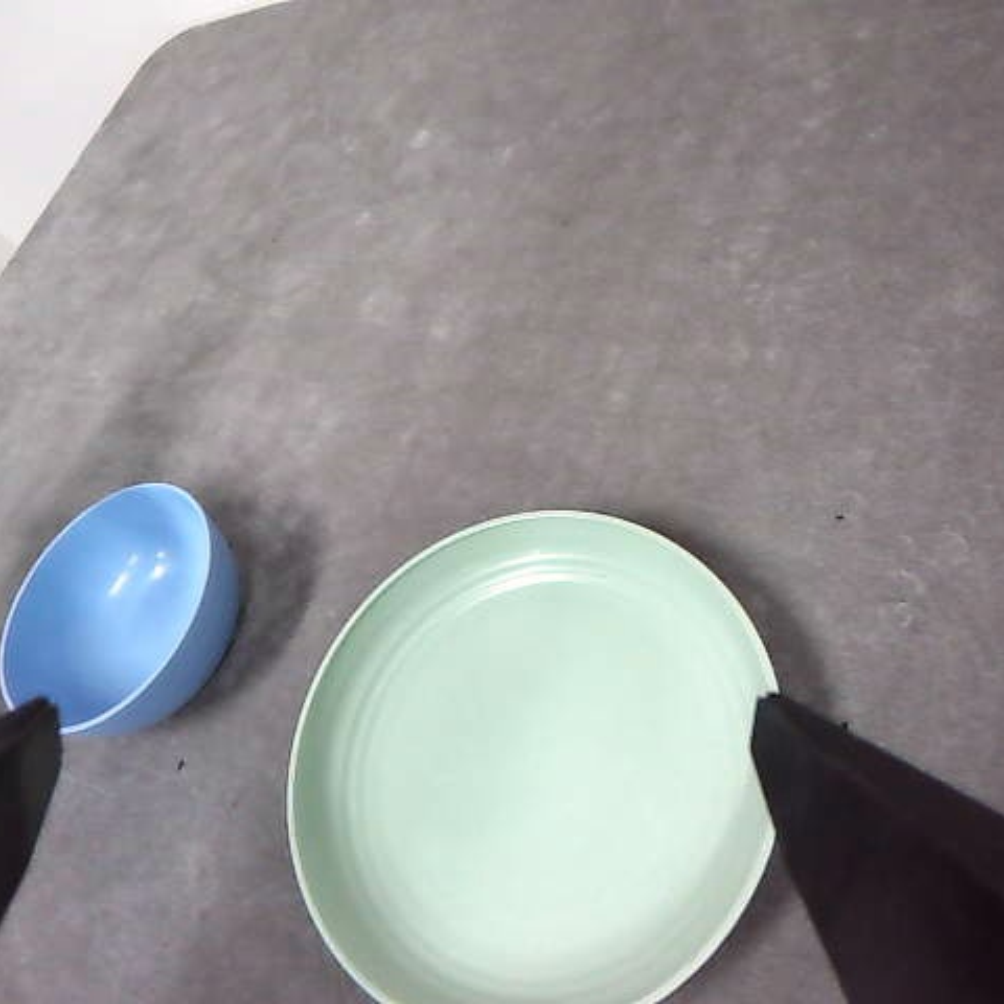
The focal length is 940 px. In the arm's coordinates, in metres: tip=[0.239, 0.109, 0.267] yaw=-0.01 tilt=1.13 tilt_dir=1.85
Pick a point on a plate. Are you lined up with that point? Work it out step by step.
Plate: pixel (536, 756)
Where the gripper would land if it went straight down: below the image
Error right in the image: about -0.077 m
Error up in the image: about 0.099 m
Image right, in the arm's axes = (cos(yaw), sin(yaw)) = (cos(-0.01), sin(-0.01)) = (1.000, -0.010)
Image up, in the arm's axes = (-sin(yaw), cos(yaw)) = (0.010, 1.000)
Move = error right * image right + error up * image up = -0.077 * (1.000, -0.010) + 0.099 * (0.010, 1.000) = (-0.076, 0.100) m
Goal = tip + move = (0.239, 0.109) + (-0.076, 0.100) = (0.163, 0.209) m
Length of the move = sqrt((-0.076)^2 + 0.100^2) = 0.126 m
Lined up (within 0.02 m)? 0.126 >= 0.02, so no
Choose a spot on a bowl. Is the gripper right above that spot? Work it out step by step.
Bowl: pixel (120, 607)
Where the gripper would land if it went straight down: below the image
Error right in the image: about -0.308 m
Error up in the image: about 0.230 m
Image right, in the arm's axes = (cos(yaw), sin(yaw)) = (cos(-0.01), sin(-0.01)) = (1.000, -0.010)
Image up, in the arm's axes = (-sin(yaw), cos(yaw)) = (0.010, 1.000)
Move = error right * image right + error up * image up = -0.308 * (1.000, -0.010) + 0.230 * (0.010, 1.000) = (-0.306, 0.233) m
Goal = tip + move = (0.239, 0.109) + (-0.306, 0.233) = (-0.067, 0.342) m
Length of the move = sqrt((-0.306)^2 + 0.233^2) = 0.385 m
Lined up (within 0.02 m)? 0.385 >= 0.02, so no
